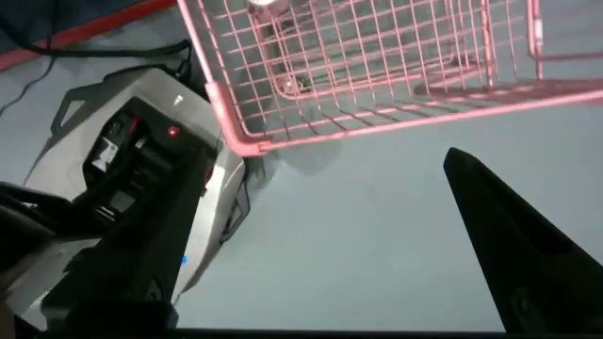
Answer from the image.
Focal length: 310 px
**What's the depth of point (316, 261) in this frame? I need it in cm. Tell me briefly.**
About 107.3 centimeters.

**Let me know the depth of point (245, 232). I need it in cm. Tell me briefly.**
104.0 centimeters from the camera.

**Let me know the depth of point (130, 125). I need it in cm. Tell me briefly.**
82.2 centimeters.

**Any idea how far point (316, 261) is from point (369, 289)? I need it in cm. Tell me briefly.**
About 22.8 centimeters, straight-line.

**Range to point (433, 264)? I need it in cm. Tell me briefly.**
I'd say 105.8 centimeters.

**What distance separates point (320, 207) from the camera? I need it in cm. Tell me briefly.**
About 100.4 centimeters from the camera.

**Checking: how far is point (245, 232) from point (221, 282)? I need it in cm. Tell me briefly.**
About 23.3 centimeters apart.

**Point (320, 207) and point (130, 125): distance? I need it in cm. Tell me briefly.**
Roughly 60.2 centimeters in a straight line.

